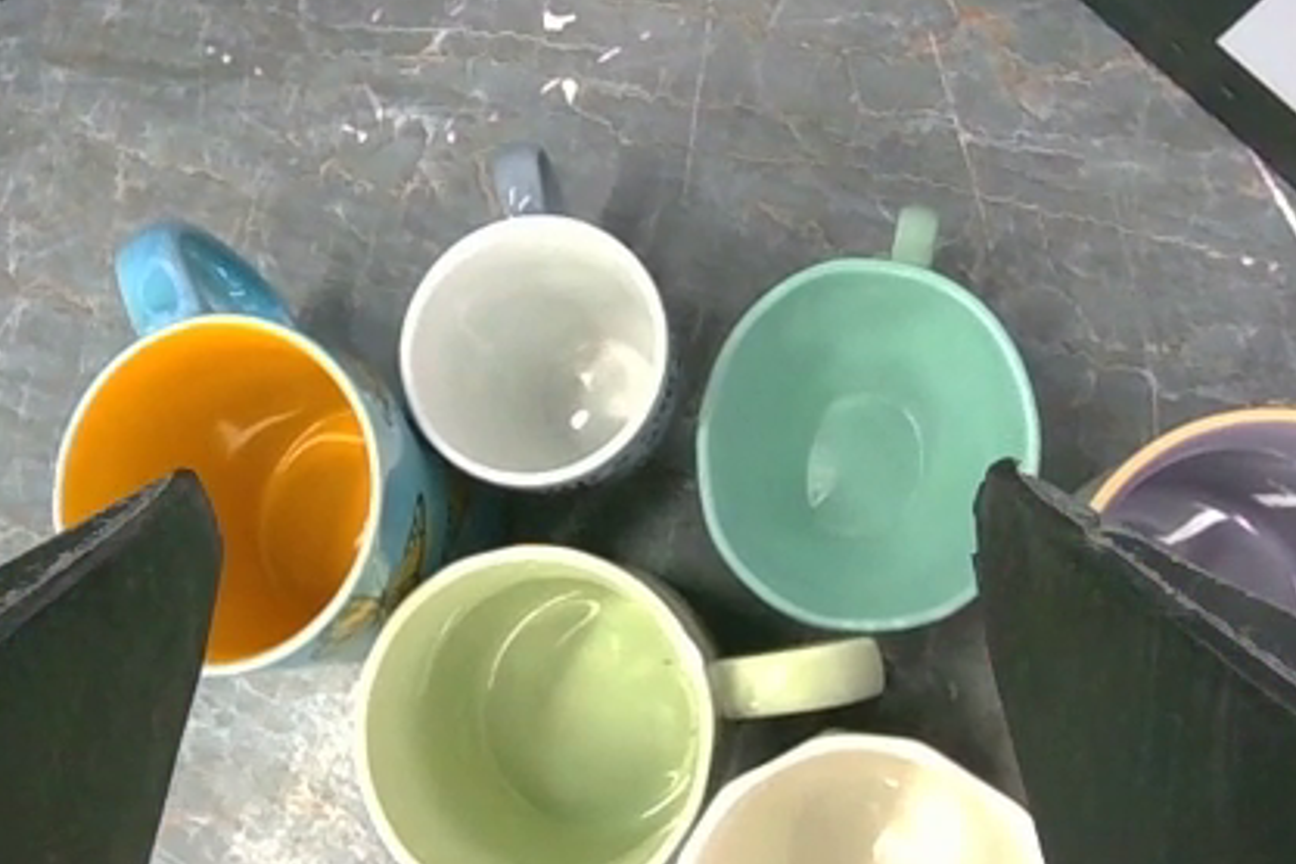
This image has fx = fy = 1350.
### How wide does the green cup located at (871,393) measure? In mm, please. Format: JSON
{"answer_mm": 90}

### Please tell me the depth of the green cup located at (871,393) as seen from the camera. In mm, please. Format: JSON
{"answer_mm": 396}

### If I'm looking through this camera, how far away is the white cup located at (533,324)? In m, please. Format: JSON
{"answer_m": 0.363}

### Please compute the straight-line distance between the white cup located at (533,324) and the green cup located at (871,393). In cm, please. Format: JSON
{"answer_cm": 10.5}

